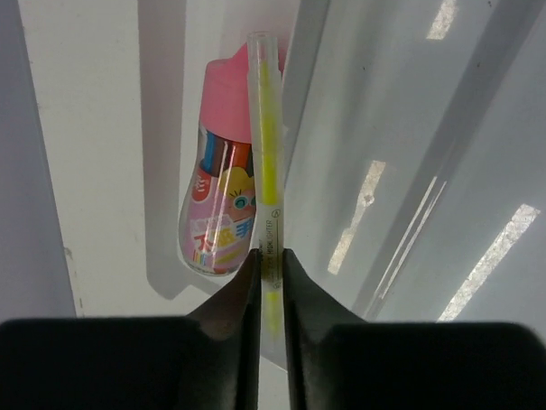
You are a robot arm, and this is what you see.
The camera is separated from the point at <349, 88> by 172 mm.
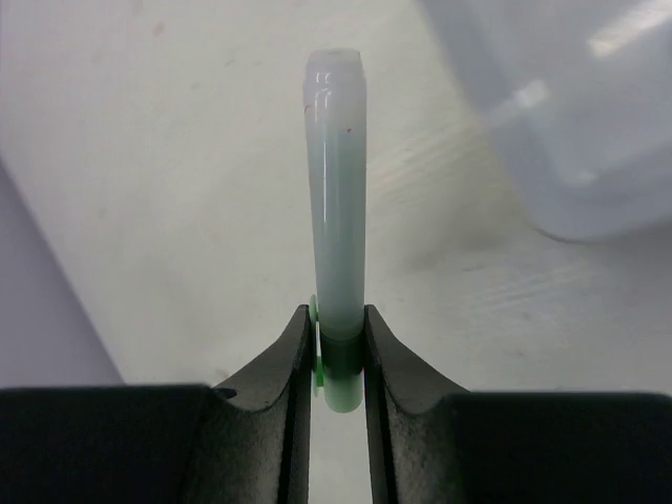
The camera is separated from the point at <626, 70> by 125 mm.
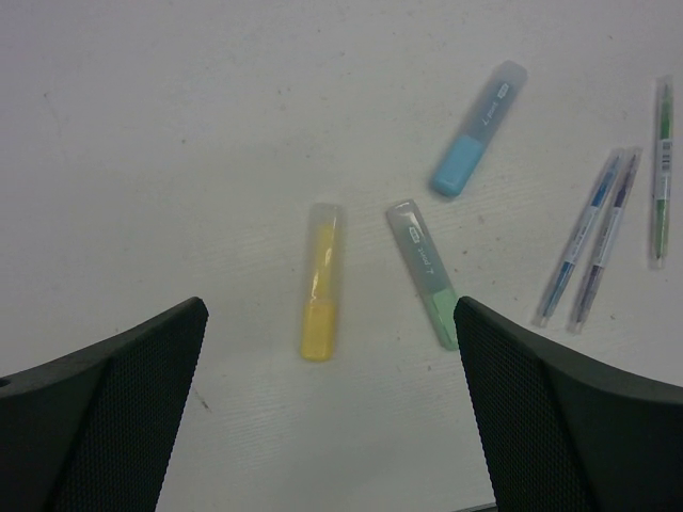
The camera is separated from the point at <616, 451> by 62 mm.
